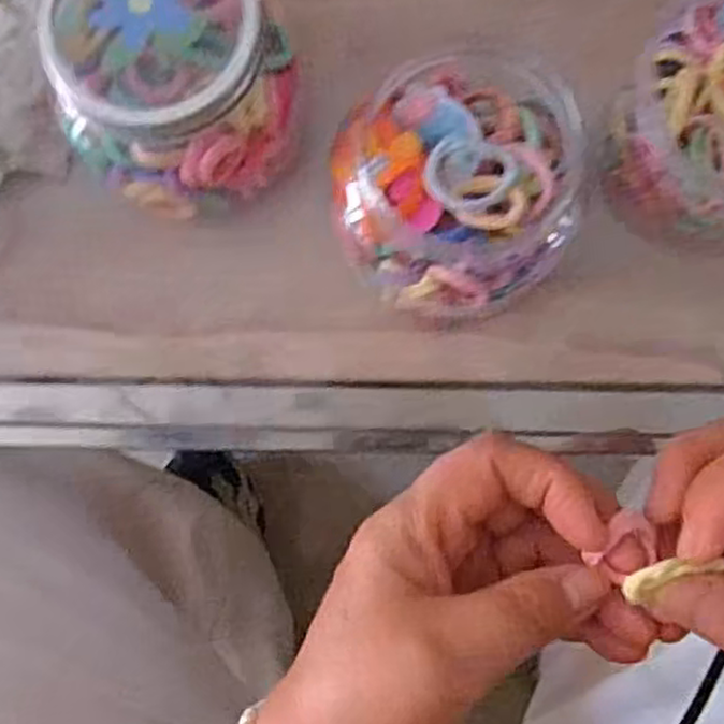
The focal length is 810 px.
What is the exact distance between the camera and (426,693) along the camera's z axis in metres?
0.207

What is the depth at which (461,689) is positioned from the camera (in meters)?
0.209

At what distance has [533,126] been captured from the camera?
0.266 metres

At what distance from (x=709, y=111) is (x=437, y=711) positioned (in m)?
0.209

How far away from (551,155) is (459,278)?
4.7 centimetres

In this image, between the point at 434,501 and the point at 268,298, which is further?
the point at 268,298

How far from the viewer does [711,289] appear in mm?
305

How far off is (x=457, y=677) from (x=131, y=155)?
7.64 inches

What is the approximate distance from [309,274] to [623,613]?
16.7 centimetres

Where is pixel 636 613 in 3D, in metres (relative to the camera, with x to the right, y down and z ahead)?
(0.077, 0.071, 0.227)

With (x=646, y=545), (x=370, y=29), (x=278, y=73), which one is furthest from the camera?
(x=370, y=29)

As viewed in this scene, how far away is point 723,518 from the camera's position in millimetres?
215

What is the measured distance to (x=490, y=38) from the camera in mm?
350

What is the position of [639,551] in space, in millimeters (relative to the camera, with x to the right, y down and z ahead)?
(79, 54, 233)

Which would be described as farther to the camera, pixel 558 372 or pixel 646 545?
pixel 558 372

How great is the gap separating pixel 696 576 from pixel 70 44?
0.789 feet

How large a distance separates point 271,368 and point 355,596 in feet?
0.378

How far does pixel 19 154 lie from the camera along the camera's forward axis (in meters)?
0.311

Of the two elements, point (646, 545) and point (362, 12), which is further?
point (362, 12)

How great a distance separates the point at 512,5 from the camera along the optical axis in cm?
34.7

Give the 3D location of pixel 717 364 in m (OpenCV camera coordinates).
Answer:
(0.133, 0.001, 0.310)

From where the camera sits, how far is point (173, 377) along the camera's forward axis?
315 mm

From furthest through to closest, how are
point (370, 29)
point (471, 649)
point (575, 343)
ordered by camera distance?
point (370, 29)
point (575, 343)
point (471, 649)
